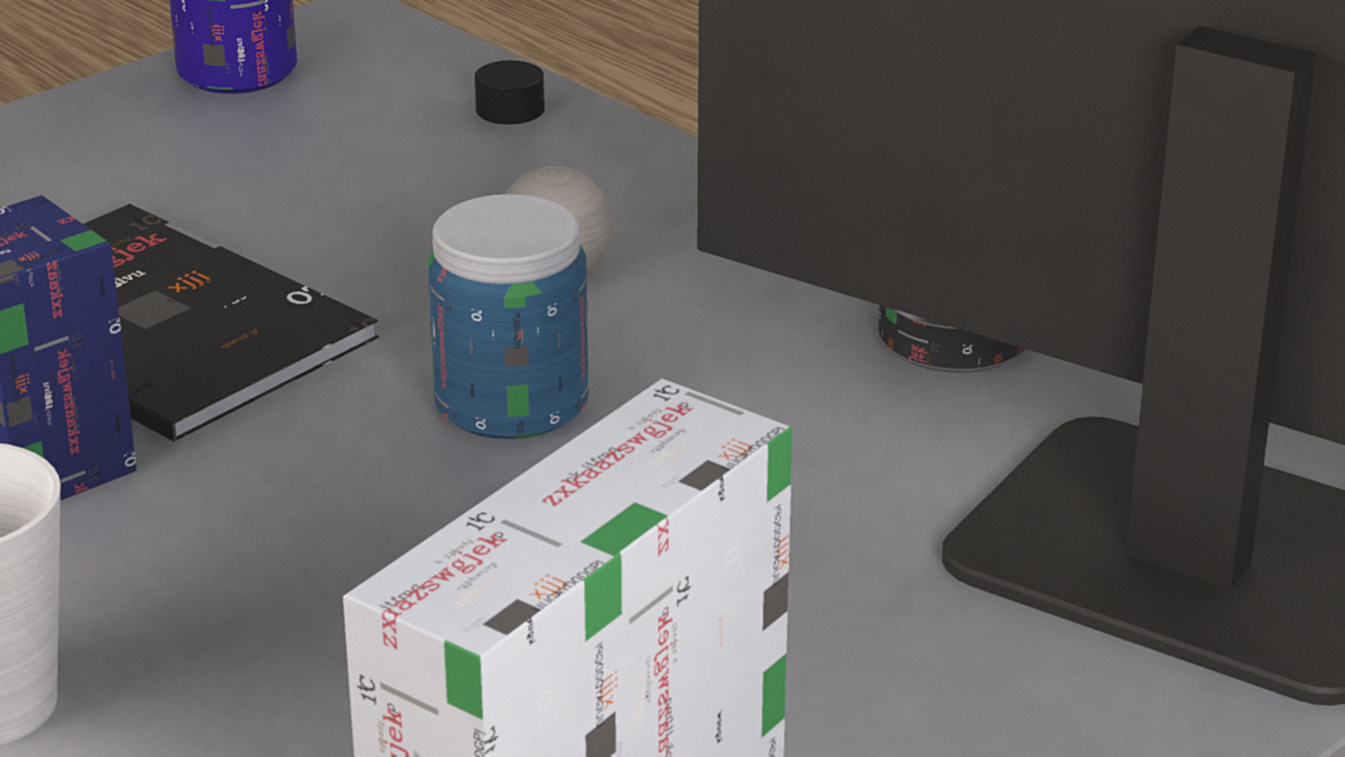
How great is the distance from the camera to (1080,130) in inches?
51.76

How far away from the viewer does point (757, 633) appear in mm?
1083

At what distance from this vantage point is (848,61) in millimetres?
1371

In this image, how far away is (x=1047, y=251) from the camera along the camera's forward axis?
4.443 feet

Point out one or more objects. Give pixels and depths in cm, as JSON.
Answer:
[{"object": "jar", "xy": [508, 316], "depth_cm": 144.0}]

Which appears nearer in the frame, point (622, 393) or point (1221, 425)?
point (1221, 425)

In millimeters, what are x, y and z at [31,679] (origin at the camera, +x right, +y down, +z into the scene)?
(-285, 134, 1251)

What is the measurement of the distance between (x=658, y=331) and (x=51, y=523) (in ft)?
1.49

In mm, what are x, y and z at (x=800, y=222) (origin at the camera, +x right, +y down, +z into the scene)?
(65, -79, 1430)

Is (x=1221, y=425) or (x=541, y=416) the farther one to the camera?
(x=541, y=416)

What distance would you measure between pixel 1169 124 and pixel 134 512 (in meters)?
0.55

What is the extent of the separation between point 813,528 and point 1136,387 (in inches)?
9.02

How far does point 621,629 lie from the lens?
997 mm

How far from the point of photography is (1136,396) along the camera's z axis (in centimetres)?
152.3

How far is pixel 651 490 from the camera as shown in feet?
3.33

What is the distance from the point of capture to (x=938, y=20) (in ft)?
4.37

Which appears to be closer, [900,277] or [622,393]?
[900,277]

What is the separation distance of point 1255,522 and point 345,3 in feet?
2.90
